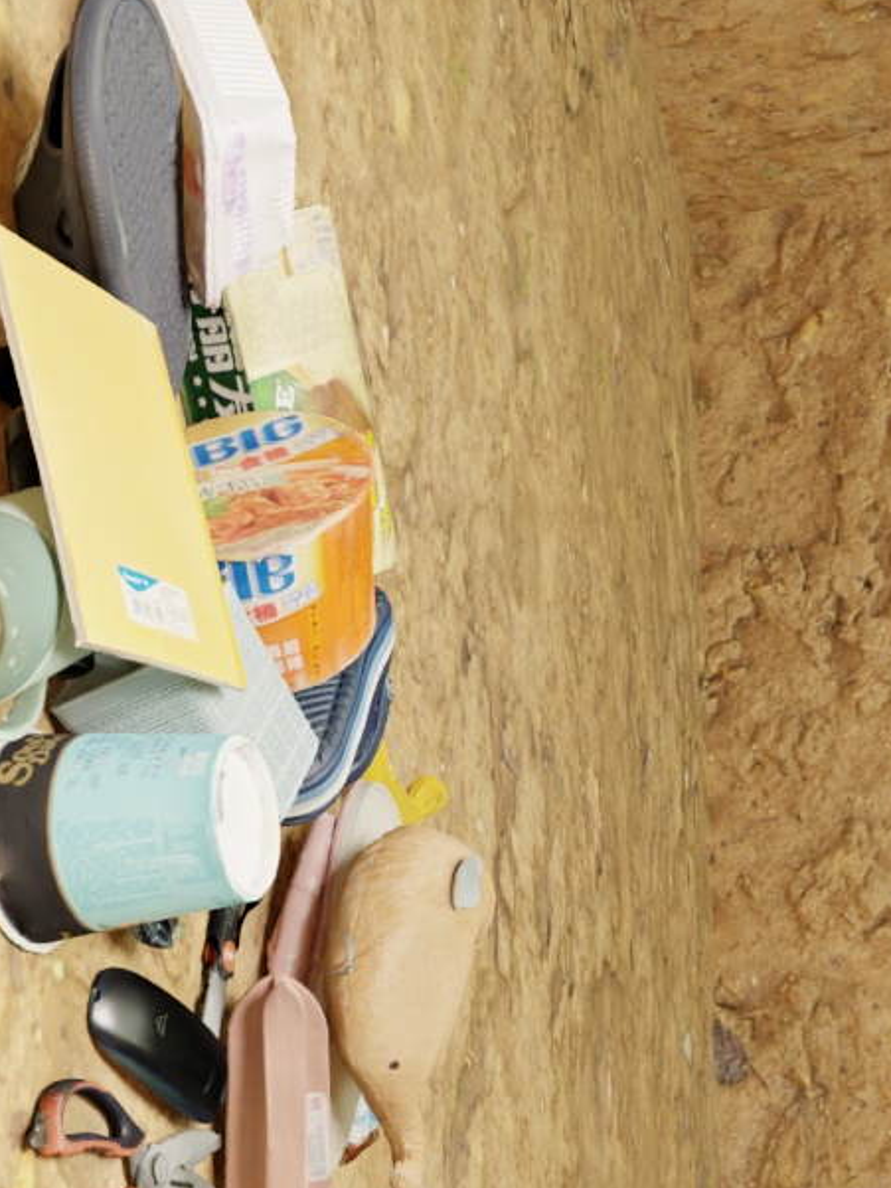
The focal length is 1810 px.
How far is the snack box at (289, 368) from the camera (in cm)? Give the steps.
Opposite edges: (305, 205), (381, 572)
Physical size across the view ≈ 23.7 cm
Apparent size = sqrt((381 - 305)^2 + (572 - 205)^2) = 375 px
Distance from the camera = focal length * physical size / apparent size = 1810 * 23.7 / 375 = 114.4 cm
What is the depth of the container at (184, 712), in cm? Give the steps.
Opposite edges: (57, 723), (246, 614)
Physical size across the view ≈ 11.4 cm
Apparent size = sqrt((246 - 57)^2 + (723 - 614)^2) = 218 px
Distance from the camera = focal length * physical size / apparent size = 1810 * 11.4 / 218 = 94.7 cm
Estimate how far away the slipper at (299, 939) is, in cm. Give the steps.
Opposite edges: (366, 778), (334, 1164)
Physical size across the view ≈ 25.2 cm
Apparent size = sqrt((366 - 334)^2 + (1164 - 778)^2) = 387 px
Distance from the camera = focal length * physical size / apparent size = 1810 * 25.2 / 387 = 117.9 cm
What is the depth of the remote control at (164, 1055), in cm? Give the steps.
Opposite edges: (88, 994), (224, 1097)
Physical size across the view ≈ 9.2 cm
Apparent size = sqrt((224 - 88)^2 + (1097 - 994)^2) = 171 px
Distance from the camera = focal length * physical size / apparent size = 1810 * 9.2 / 171 = 97.4 cm
